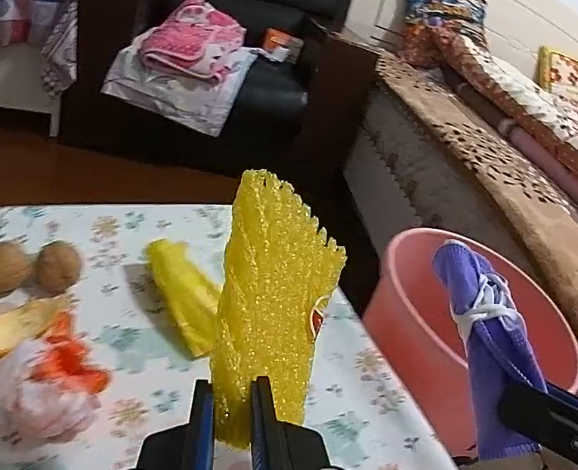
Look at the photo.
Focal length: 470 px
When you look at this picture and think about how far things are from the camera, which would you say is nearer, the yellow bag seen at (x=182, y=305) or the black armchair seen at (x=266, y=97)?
the yellow bag
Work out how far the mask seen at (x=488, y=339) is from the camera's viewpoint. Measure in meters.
0.177 m
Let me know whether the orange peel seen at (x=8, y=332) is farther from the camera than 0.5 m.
no
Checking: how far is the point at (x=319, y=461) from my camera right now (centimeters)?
8.5 cm
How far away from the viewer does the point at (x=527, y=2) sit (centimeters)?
178.9 cm
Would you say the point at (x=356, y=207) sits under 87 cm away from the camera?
no
